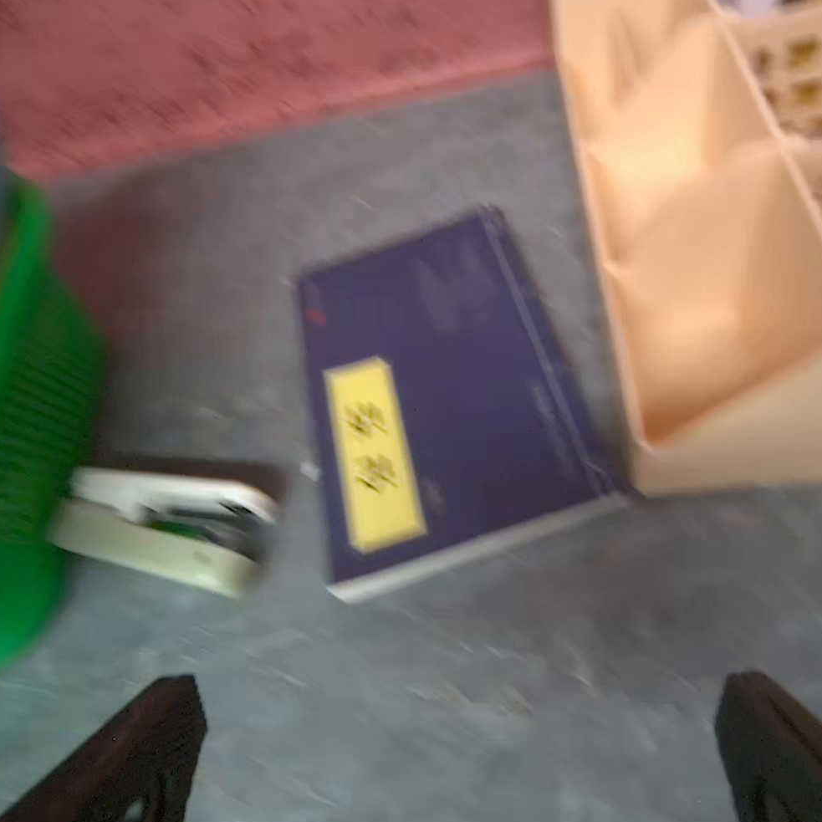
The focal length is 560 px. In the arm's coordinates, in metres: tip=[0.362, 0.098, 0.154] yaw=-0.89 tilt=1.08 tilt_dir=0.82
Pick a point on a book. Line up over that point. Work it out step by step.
Book: pixel (462, 450)
Going straight down, the gripper lands at: (546, 764)
Error right in the picture ≈ -0.028 m
Error up in the picture ≈ 0.118 m
Picture right, in the arm's axes = (cos(yaw), sin(yaw)) = (cos(-0.89), sin(-0.89)) = (0.629, -0.777)
Picture up, in the arm's axes = (-sin(yaw), cos(yaw)) = (0.777, 0.629)
Move = error right × picture right + error up × picture up = -0.028 × (0.629, -0.777) + 0.118 × (0.777, 0.629) = (0.074, 0.096) m
Goal = tip + move = (0.362, 0.098) + (0.074, 0.096) = (0.436, 0.194) m
Distance to move = √(0.074² + 0.096²) = 0.121 m
Lined up to begin with (within 0.02 m)? 0.121 ≥ 0.02, so no
